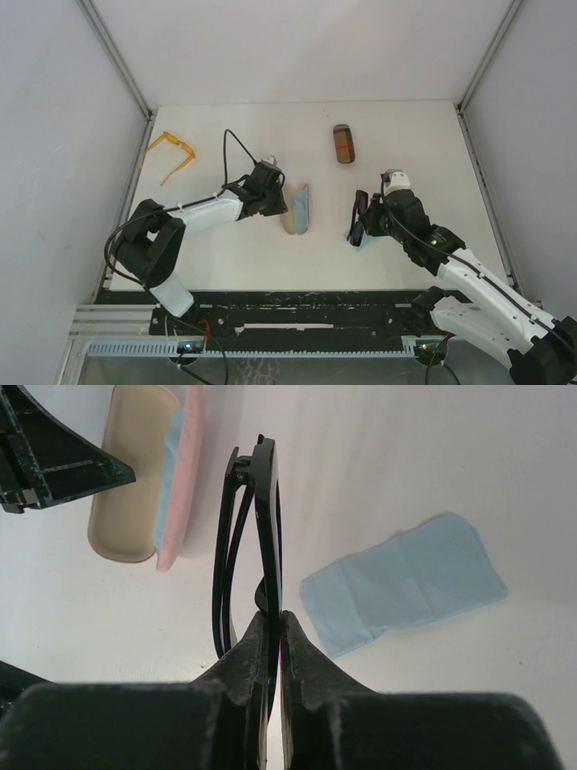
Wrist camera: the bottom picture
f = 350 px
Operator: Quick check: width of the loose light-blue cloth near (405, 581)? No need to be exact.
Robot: Side to side, the width of the loose light-blue cloth near (405, 581) is about 0.07 m.
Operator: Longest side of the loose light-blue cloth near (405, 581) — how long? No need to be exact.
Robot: The maximum extent of the loose light-blue cloth near (405, 581) is roughly 0.14 m.
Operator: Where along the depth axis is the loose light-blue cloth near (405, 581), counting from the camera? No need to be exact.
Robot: The camera is separated from the loose light-blue cloth near (405, 581) by 0.26 m.
